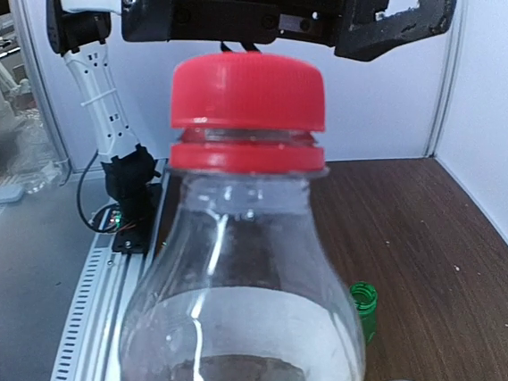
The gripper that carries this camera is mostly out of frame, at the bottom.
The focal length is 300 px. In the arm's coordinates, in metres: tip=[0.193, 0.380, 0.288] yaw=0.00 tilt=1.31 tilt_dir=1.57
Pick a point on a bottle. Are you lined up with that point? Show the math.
Bottle: pixel (243, 336)
Going straight down, the gripper lands at: (239, 374)
Gap right in the image ≈ 0.003 m
Gap up in the image ≈ -0.010 m (measured parallel to the ground, though from here the point appears above the landing spot)
Image right, in the arm's axes = (cos(yaw), sin(yaw)) = (cos(0.00), sin(0.00)) = (1.000, 0.000)
Image up, in the arm's axes = (-sin(yaw), cos(yaw)) = (0.000, 1.000)
Move = gap right × image right + gap up × image up = 0.003 × (1.000, 0.000) + (-0.010) × (0.000, 1.000) = (0.003, -0.010) m
New position = tip + move = (0.193, 0.380) + (0.003, -0.010) = (0.196, 0.370) m
Distance to move = √(0.003² + (-0.010)²) = 0.010 m
Lined up (within 0.02 m)? 0.010 < 0.02, so yes
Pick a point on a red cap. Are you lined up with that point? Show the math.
Red cap: pixel (251, 89)
Going straight down, the gripper lands at: (239, 374)
Gap right in the image ≈ 0.006 m
Gap up in the image ≈ 0.016 m
Image right, in the arm's axes = (cos(yaw), sin(yaw)) = (cos(0.00), sin(0.00)) = (1.000, 0.000)
Image up, in the arm's axes = (-sin(yaw), cos(yaw)) = (0.000, 1.000)
Move = gap right × image right + gap up × image up = 0.006 × (1.000, 0.000) + 0.016 × (0.000, 1.000) = (0.006, 0.016) m
New position = tip + move = (0.193, 0.380) + (0.006, 0.016) = (0.199, 0.396) m
Distance to move = √(0.006² + 0.016²) = 0.017 m
Lined up (within 0.02 m)? 0.017 < 0.02, so yes
